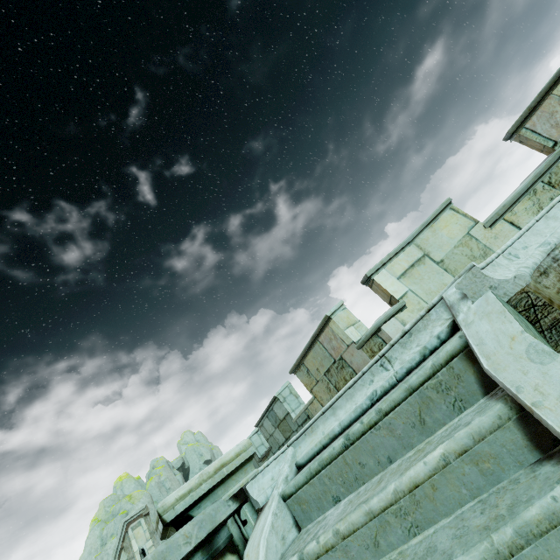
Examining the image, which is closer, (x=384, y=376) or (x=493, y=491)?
(x=493, y=491)

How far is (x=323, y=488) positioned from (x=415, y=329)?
143cm

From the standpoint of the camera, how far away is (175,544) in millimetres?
1990

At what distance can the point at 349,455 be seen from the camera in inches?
81.2

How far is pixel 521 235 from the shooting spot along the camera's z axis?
2336 millimetres

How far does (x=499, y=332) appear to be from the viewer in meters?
1.46

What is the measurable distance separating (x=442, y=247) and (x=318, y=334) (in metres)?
2.95

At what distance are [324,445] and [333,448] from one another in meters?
0.42

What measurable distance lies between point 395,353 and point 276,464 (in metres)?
1.67

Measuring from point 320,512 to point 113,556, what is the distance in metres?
19.5

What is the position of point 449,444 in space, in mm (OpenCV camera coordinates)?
(882, 855, 1459)

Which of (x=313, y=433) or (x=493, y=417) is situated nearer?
(x=493, y=417)

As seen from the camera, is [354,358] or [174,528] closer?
[174,528]

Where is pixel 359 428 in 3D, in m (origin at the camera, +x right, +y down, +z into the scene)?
(0.57, 1.06, 2.01)

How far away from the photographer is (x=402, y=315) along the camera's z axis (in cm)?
492

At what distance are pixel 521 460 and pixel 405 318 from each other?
3.74 metres

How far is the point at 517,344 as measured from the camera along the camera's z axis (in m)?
1.35

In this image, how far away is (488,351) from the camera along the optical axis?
4.76ft

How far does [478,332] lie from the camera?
1.56 meters

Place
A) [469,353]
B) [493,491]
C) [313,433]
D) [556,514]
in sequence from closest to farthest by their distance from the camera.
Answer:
[556,514], [493,491], [469,353], [313,433]

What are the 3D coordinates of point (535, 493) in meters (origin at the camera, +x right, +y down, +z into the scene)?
(1.04, 0.87, 1.14)

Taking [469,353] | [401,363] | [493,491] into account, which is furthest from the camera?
[401,363]

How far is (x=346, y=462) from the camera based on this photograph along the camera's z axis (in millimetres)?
2078
